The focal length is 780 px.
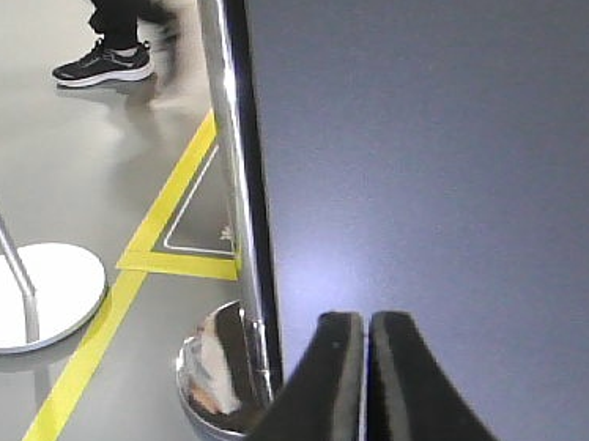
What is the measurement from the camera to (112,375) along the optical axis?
143.5cm

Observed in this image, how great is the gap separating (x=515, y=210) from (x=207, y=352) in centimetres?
91.9

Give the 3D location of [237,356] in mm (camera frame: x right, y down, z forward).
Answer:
(-97, 236, 1383)

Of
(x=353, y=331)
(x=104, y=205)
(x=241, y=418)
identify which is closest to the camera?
(x=353, y=331)

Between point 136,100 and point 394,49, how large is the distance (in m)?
1.758

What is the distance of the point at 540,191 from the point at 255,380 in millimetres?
861

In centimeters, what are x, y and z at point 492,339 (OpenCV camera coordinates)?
(16.9, 10.2, 66.1)

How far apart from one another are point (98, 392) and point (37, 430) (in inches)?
4.29

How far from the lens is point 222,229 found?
1722mm

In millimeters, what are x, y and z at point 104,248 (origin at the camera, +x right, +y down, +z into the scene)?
(-399, 57, 1706)

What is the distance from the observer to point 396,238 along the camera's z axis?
2.011ft

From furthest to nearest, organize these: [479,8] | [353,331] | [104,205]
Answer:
[104,205] → [479,8] → [353,331]

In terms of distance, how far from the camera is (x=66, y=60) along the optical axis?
7.834 feet

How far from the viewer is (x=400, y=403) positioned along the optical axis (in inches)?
3.49

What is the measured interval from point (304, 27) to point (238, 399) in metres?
0.911

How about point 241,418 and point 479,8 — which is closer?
point 479,8

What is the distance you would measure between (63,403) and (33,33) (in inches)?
60.00

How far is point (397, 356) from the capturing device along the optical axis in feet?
0.332

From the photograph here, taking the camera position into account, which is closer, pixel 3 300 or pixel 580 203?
pixel 580 203

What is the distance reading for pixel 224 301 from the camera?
1.548 metres

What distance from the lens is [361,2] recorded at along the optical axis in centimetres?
49.2

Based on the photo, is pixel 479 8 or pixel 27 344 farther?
pixel 27 344

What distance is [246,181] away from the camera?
43.72 inches
